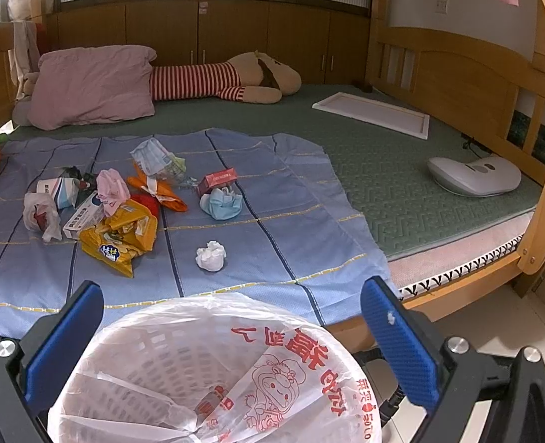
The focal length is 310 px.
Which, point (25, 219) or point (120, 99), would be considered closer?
point (25, 219)

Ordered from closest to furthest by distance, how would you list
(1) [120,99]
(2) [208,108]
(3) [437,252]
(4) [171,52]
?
(3) [437,252], (1) [120,99], (2) [208,108], (4) [171,52]

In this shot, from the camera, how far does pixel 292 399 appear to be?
307mm

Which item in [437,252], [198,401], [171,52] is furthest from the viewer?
[171,52]

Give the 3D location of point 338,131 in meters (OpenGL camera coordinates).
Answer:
(0.231, 0.302, -1.014)

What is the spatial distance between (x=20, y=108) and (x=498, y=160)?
1.79 meters

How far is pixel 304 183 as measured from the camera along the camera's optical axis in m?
0.67

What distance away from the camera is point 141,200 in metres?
0.51

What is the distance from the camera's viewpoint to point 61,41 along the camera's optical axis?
112.1 centimetres

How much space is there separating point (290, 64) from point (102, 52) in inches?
40.81

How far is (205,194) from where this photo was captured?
0.55 metres

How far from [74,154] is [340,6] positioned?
1.69 metres

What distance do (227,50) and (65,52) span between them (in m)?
0.85

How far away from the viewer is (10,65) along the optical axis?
2.648 feet

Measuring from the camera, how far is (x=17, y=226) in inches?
17.85

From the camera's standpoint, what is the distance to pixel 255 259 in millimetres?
482

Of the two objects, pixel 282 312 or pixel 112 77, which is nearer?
pixel 282 312

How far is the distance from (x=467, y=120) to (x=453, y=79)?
210mm

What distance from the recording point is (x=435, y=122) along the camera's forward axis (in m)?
1.29

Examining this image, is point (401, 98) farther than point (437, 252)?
Yes

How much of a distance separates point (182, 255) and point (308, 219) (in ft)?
0.79

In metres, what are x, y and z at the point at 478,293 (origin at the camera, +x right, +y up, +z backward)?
(0.469, -0.171, -0.571)

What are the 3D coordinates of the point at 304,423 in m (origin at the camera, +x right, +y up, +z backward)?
(0.042, -0.222, -0.287)
